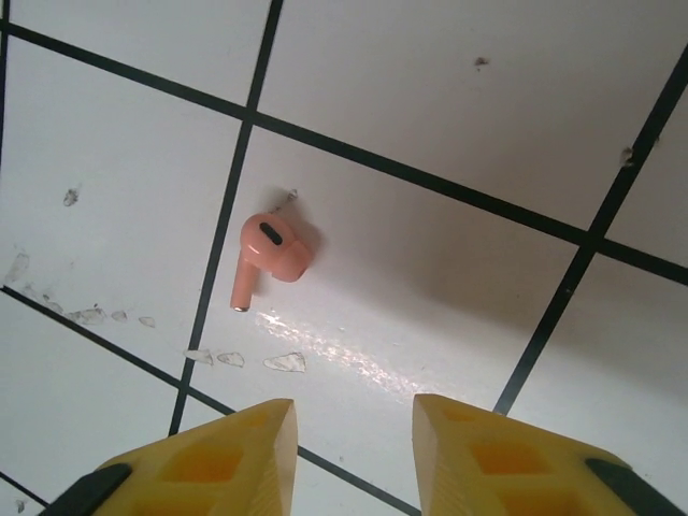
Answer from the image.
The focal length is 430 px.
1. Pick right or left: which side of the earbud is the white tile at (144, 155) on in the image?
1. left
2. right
1
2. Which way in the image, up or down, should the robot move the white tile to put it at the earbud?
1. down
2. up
1
